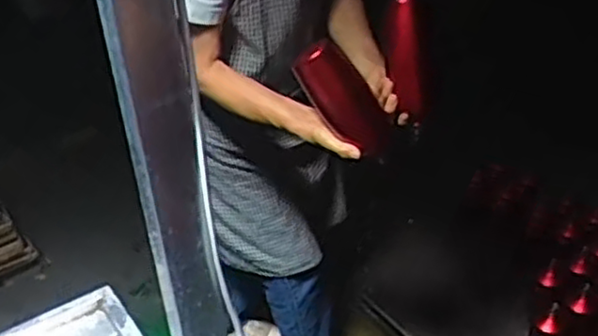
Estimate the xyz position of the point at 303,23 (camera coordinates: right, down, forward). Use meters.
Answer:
(0.007, -0.251, 1.245)

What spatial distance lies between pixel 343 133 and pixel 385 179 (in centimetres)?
57.8

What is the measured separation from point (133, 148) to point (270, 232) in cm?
85.3

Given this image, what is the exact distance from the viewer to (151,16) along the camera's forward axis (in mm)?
615

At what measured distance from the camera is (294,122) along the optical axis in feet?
3.821

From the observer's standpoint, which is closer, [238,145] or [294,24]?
[294,24]

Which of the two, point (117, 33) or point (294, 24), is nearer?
point (117, 33)

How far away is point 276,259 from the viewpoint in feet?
5.090

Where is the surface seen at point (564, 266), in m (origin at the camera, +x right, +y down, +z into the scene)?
(0.640, 0.238, 1.727)

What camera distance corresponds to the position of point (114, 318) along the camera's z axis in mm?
1037

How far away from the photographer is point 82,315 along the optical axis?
1063 millimetres

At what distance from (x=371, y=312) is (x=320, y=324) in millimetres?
217

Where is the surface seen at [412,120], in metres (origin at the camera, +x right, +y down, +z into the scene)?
(0.181, -0.075, 1.150)

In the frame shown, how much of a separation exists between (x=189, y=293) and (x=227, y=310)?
0.210 ft

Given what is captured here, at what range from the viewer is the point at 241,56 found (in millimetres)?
1230

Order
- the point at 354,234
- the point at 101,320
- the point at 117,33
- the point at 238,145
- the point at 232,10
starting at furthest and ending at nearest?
the point at 354,234 → the point at 238,145 → the point at 232,10 → the point at 101,320 → the point at 117,33

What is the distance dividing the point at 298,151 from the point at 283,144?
0.168ft

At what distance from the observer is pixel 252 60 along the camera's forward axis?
4.072ft

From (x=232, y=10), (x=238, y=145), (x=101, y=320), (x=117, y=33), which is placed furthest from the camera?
(x=238, y=145)

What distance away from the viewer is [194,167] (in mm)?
715

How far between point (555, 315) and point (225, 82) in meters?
0.899

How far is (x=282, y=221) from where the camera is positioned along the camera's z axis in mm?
1500

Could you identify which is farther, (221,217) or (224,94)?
(221,217)
